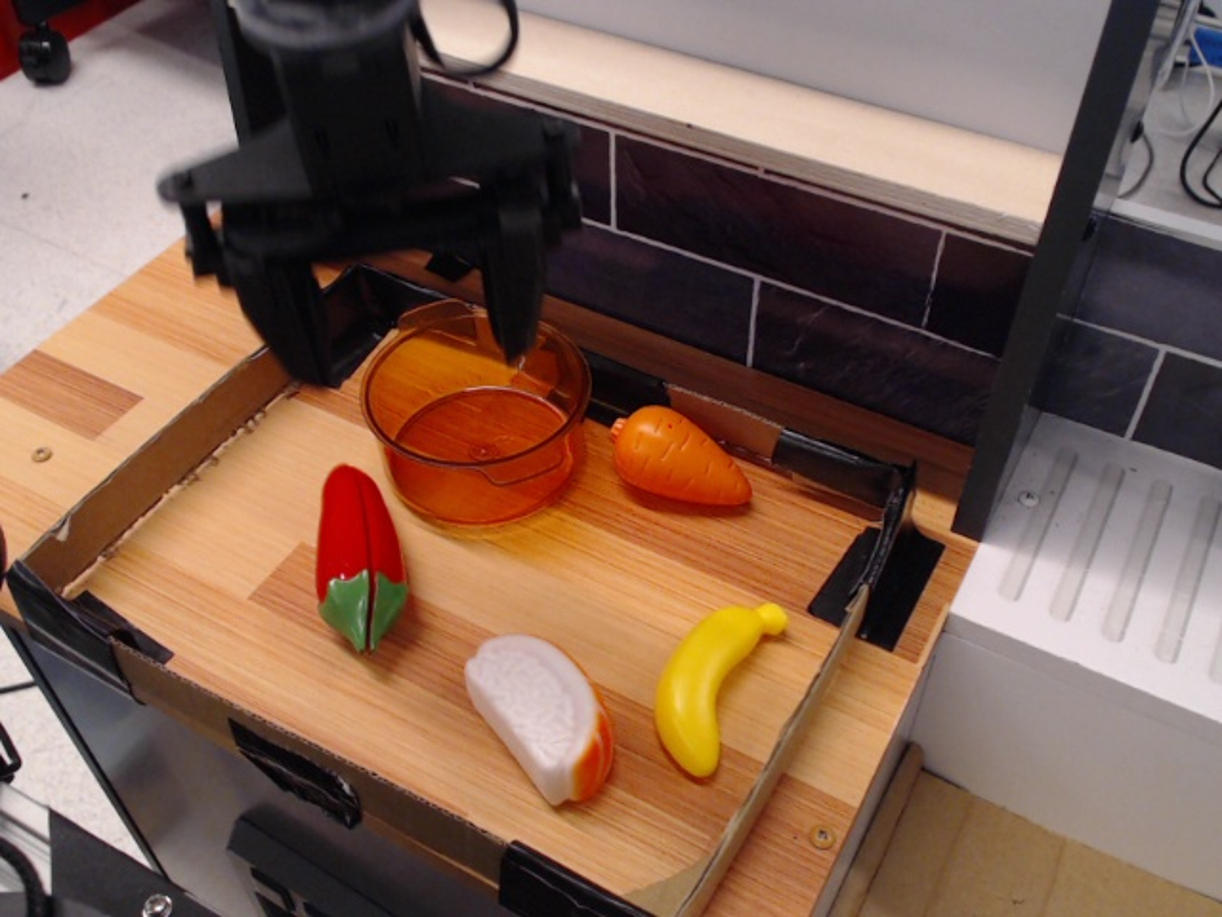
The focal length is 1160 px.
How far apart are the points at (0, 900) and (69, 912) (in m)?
0.017
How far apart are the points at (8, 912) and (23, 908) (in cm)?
0.3
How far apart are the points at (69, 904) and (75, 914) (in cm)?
0.3
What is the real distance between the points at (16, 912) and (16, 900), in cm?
0.3
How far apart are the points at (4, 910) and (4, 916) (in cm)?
0.1
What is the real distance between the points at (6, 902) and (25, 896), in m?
0.004
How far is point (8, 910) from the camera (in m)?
0.258
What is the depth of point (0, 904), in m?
0.259
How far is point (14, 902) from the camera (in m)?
0.259
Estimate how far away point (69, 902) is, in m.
0.258
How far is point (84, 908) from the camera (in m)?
0.257
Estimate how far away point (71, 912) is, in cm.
25.7
